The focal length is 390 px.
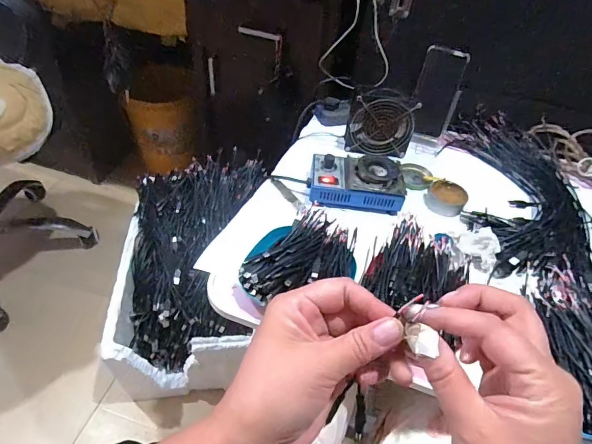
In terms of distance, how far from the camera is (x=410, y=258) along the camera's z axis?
1.646ft

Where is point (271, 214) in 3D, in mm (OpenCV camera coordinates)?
(-38, -12, 605)

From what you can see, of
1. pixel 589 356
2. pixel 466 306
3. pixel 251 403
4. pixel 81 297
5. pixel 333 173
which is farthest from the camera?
pixel 81 297

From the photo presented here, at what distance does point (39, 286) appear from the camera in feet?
3.639

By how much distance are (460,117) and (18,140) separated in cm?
90.3

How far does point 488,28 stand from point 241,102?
54.4 centimetres

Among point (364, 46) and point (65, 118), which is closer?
point (364, 46)

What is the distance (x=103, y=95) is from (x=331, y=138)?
0.878m

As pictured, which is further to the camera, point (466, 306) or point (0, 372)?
point (0, 372)

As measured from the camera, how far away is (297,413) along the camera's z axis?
8.48 inches

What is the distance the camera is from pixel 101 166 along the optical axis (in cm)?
138.5

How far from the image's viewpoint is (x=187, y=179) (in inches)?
37.86

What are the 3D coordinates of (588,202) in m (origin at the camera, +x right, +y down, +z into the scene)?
(0.519, -0.035, 0.696)

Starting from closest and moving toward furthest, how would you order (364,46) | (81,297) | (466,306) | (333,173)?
(466,306) → (333,173) → (364,46) → (81,297)

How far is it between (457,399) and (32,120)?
3.045 feet

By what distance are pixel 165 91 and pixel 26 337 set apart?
78.1 cm

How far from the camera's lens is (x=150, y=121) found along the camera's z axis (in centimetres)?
127.4

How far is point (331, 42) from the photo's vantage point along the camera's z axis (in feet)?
2.565

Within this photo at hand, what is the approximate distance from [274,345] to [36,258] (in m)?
1.155

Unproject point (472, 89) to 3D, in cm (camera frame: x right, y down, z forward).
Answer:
(35.9, -26.9, 79.6)

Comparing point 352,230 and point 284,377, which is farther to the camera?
point 352,230

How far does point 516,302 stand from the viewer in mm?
236

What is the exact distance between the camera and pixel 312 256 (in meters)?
0.488
